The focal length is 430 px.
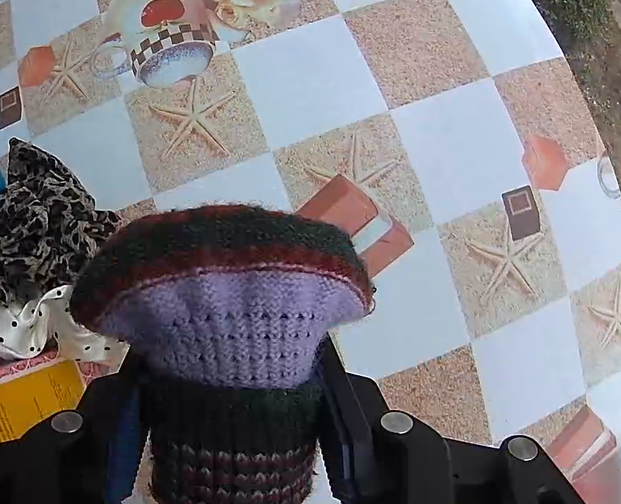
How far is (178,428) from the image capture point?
0.079 meters

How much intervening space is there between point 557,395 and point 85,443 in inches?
9.39

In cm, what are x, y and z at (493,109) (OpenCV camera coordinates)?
(10.3, -7.5, 21.2)

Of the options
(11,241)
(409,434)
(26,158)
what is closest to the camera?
(409,434)

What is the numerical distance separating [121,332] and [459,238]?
0.575ft

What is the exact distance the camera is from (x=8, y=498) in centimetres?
5.4

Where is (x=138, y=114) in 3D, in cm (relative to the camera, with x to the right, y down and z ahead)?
(-9.2, -7.6, 21.2)

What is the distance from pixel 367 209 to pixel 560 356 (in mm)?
140

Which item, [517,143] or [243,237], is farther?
[517,143]

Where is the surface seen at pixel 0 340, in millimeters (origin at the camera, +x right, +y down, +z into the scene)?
(-130, 40, 146)

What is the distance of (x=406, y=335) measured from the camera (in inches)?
8.36

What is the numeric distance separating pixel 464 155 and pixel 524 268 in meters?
0.068

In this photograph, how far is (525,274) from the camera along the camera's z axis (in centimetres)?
21.1

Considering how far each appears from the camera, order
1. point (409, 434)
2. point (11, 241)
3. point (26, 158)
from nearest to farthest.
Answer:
1. point (409, 434)
2. point (11, 241)
3. point (26, 158)

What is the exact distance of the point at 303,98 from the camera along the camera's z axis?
0.701 feet

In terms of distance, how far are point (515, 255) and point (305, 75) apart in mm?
146

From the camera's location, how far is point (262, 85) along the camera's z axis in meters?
0.213

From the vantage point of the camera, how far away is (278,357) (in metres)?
0.085

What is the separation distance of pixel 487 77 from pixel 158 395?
225 millimetres

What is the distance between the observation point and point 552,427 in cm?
20.8

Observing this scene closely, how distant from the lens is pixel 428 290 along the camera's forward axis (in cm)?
21.3

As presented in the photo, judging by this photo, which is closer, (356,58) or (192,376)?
(192,376)
